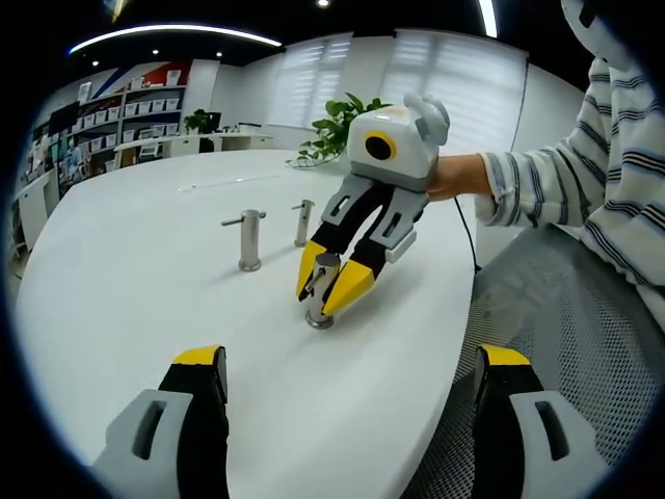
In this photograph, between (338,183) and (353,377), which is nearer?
(353,377)

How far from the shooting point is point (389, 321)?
0.695ft

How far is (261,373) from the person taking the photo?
134mm

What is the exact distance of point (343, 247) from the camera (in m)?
0.19

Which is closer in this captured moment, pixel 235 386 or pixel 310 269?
pixel 235 386

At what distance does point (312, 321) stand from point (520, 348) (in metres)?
0.22

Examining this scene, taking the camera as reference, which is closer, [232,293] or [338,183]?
[232,293]

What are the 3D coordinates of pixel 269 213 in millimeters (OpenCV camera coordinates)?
(-138, -72, 367)

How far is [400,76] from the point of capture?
78.77 inches

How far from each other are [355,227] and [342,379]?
133 millimetres

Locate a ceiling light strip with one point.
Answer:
[171,28]

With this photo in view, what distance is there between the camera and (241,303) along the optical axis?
18.6 cm

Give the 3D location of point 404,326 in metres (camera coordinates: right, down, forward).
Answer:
(0.058, 0.073, 0.209)

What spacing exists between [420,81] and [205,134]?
9.439ft

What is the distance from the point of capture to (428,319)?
226 millimetres

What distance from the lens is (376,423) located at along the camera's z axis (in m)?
0.12

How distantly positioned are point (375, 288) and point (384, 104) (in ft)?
2.76

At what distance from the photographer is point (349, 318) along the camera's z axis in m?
0.20
